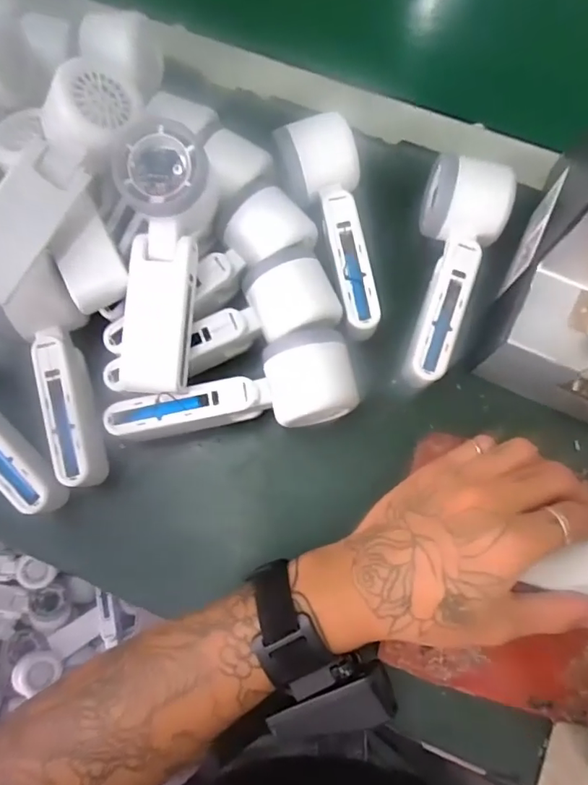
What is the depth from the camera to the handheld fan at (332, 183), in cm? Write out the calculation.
Opposite edges: (308, 116), (363, 339)
Physical size across the view ≈ 16.5 cm
Size in the image = √((363 - 308)² + (339 - 116)²) = 230 px
Focal length ≈ 520 px
Depth = focal length × physical size / size in the image = 520 × 16.5 / 230 = 37.3 cm
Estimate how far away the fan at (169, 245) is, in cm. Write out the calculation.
Opposite edges: (162, 116), (157, 394)
Physical size across the view ≈ 18.3 cm
Size in the image = √((162 - 157)² + (394 - 116)²) = 278 px
Depth = focal length × physical size / size in the image = 520 × 18.3 / 278 = 34.2 cm
